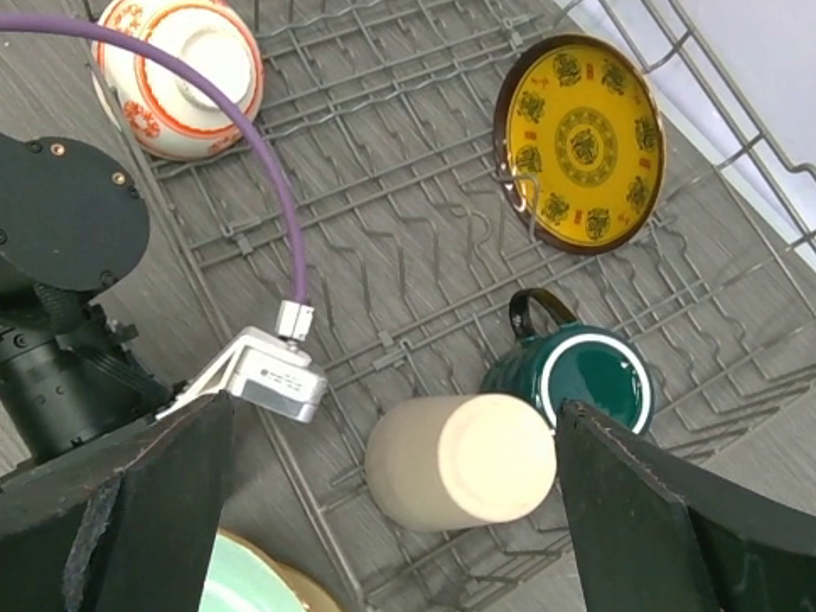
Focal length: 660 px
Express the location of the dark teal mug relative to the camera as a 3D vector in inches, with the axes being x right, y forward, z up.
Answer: (4.0, 15.2, -0.7)
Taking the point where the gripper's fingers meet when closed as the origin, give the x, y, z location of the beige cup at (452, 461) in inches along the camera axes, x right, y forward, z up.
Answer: (1.0, 6.2, -1.6)
